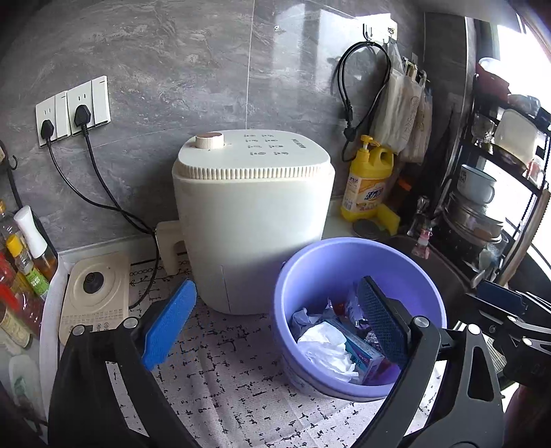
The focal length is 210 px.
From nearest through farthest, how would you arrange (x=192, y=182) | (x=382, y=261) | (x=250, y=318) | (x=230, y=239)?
(x=192, y=182) → (x=230, y=239) → (x=382, y=261) → (x=250, y=318)

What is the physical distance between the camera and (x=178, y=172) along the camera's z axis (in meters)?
0.21

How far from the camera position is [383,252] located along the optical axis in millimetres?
250

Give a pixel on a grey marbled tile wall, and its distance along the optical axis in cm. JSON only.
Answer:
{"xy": [165, 69], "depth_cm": 25.5}

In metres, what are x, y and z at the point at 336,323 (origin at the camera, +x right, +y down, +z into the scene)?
(0.084, 0.141, 0.258)

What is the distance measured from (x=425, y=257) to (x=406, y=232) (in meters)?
0.16

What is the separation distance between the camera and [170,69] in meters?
0.26

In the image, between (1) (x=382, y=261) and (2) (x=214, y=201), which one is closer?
(2) (x=214, y=201)

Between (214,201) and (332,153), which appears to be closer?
(214,201)

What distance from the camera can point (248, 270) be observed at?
25.8 centimetres

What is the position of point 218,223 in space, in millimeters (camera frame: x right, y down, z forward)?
(-59, 3, 216)

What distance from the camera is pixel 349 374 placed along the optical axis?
0.487 feet

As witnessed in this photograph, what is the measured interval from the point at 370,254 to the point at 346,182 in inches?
14.35

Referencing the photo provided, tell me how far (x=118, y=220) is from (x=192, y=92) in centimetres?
29.9

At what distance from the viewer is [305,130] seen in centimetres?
44.0

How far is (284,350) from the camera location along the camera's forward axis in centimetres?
14.8

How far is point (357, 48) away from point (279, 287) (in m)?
0.53

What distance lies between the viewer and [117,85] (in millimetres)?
228
